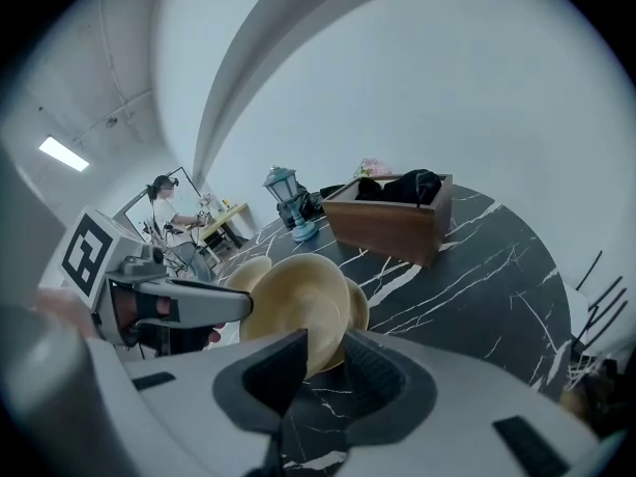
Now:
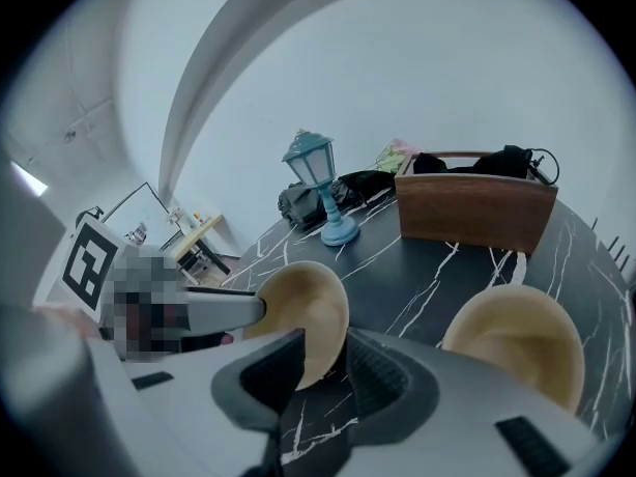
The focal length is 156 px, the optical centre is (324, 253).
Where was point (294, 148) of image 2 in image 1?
[269, 178]
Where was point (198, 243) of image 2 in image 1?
[223, 226]
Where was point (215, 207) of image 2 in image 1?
[241, 197]
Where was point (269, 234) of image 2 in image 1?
[269, 228]
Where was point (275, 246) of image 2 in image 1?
[267, 237]
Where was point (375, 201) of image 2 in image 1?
hidden
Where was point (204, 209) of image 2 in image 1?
[231, 198]
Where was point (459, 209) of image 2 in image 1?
[359, 226]
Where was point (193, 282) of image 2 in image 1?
[215, 260]
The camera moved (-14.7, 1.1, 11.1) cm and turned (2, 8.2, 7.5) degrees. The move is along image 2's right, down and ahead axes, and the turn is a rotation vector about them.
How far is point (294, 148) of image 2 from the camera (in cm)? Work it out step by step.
In image 1: (269, 178)
Lens distortion: too large to triangulate
Depth by eye ≈ 19.0 cm
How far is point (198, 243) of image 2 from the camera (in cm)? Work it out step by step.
In image 1: (223, 226)
Lens distortion: too large to triangulate
Depth by eye ≈ 134.9 cm
